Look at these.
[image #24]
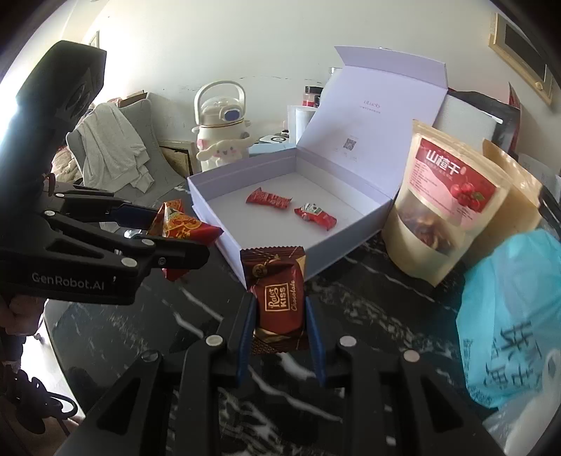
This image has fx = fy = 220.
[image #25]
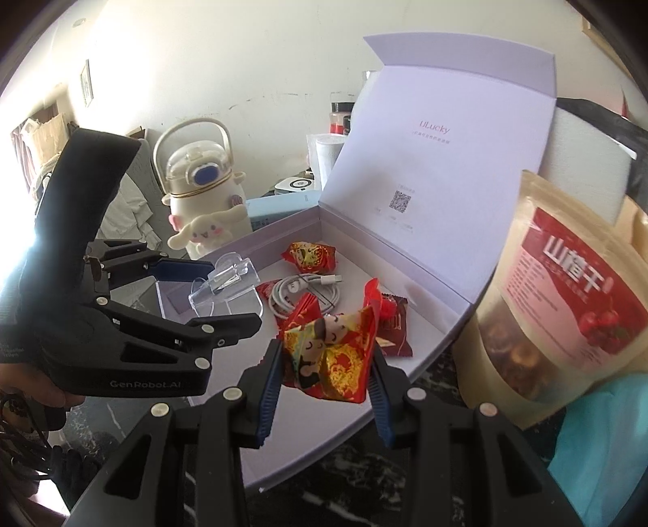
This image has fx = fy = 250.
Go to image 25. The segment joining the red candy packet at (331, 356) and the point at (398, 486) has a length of 141 millimeters.
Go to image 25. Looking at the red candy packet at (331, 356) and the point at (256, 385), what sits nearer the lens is the point at (256, 385).
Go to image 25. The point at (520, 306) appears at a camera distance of 125 millimeters.
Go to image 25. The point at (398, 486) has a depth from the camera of 137 millimeters.
